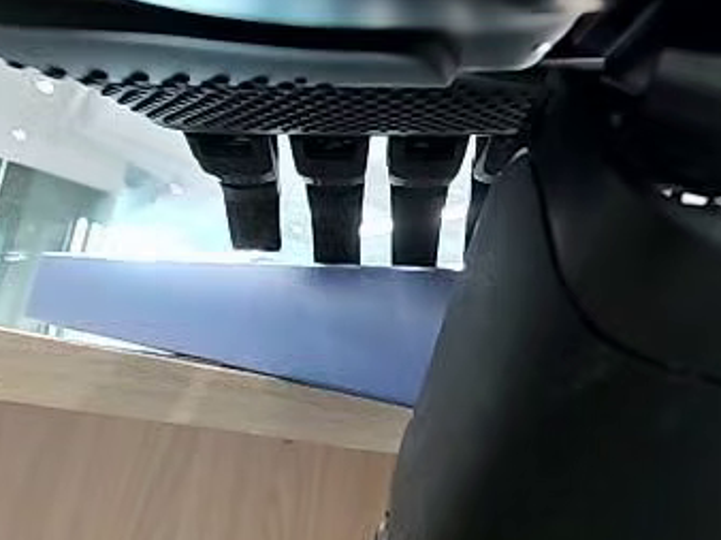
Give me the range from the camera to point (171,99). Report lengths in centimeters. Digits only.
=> 8.5
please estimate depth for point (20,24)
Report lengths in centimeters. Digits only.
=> 5.4
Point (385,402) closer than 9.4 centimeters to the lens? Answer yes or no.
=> no
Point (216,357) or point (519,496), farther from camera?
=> point (216,357)
